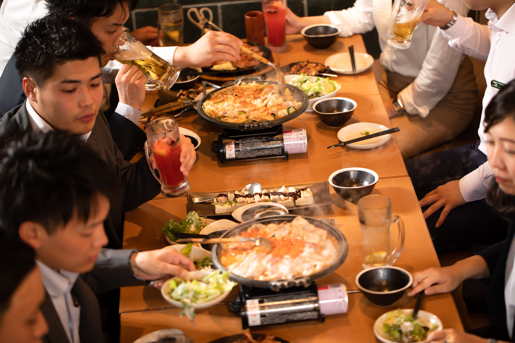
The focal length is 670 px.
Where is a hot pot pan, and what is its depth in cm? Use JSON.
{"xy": [280, 281], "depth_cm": 119.6}
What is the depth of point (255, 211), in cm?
144.2
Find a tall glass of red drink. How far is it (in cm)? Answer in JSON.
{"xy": [166, 156], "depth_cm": 140.9}
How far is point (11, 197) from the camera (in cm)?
111.0
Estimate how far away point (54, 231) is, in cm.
112.3
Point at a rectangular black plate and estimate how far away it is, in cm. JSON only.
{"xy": [313, 187], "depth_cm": 152.7}
